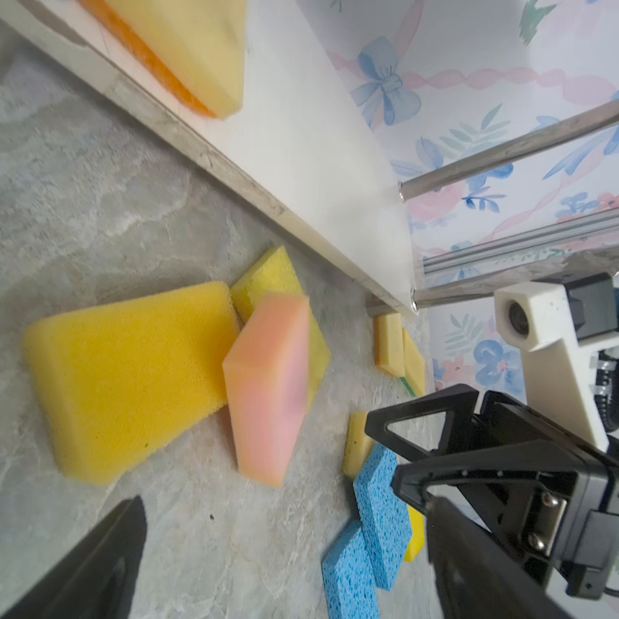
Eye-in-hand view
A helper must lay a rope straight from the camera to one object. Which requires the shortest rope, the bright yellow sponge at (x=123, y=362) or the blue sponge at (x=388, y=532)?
the bright yellow sponge
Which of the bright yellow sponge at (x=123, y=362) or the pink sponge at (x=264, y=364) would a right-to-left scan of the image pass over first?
the pink sponge
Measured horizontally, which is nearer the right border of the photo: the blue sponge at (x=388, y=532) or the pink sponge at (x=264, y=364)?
the blue sponge
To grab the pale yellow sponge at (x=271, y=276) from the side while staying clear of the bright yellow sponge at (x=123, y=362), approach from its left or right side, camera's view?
right
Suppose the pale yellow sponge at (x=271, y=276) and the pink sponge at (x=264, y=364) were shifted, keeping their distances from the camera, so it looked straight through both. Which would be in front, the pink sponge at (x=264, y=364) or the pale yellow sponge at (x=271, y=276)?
the pink sponge
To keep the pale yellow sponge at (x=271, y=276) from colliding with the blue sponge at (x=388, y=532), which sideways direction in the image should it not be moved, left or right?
right
